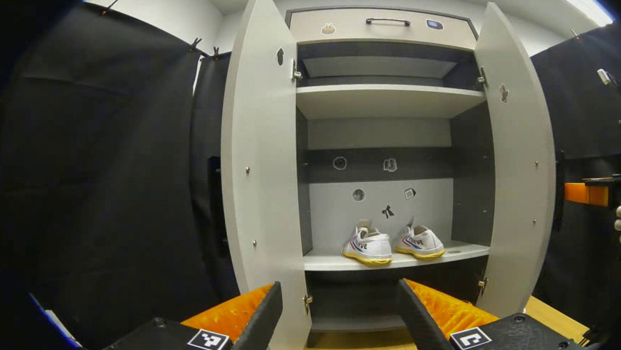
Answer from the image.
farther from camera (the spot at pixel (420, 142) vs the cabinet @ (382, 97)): spot at pixel (420, 142)
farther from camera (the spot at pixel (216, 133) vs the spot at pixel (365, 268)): spot at pixel (216, 133)
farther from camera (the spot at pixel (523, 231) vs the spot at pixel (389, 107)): spot at pixel (389, 107)
